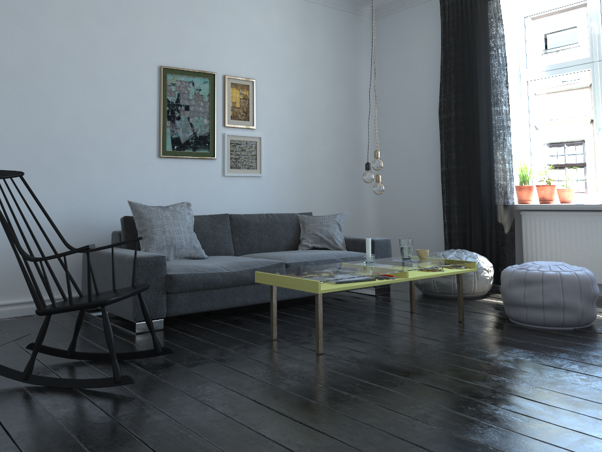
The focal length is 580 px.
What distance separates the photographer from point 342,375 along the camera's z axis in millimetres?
2839

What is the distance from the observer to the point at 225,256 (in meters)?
4.72

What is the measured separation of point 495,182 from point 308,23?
255 centimetres

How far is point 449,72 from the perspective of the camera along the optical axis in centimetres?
566

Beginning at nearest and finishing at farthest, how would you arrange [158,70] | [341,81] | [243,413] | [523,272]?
[243,413] → [523,272] → [158,70] → [341,81]

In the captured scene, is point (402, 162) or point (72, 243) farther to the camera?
point (402, 162)

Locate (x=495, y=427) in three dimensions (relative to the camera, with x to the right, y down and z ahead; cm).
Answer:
(70, 72, 219)

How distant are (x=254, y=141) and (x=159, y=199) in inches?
44.7

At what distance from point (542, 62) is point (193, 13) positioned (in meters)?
3.45

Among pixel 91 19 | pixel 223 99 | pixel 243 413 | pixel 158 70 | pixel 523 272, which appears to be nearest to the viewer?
pixel 243 413

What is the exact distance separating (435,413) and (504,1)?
4.47m

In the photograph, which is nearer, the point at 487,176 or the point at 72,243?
the point at 72,243

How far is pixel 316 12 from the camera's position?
19.9ft

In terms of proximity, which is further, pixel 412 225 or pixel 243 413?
pixel 412 225

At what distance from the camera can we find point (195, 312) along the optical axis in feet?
14.5

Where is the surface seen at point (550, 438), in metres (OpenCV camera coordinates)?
(0.86, 0.72, 2.08)

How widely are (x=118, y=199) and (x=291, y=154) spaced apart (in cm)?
187

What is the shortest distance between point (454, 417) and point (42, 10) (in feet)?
13.4

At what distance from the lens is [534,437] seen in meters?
2.09

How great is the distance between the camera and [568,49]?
5.33 m

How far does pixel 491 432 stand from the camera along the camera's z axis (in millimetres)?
2146

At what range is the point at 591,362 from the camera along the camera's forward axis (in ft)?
9.82

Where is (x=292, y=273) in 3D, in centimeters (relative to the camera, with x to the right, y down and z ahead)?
(-13, 69, 879)
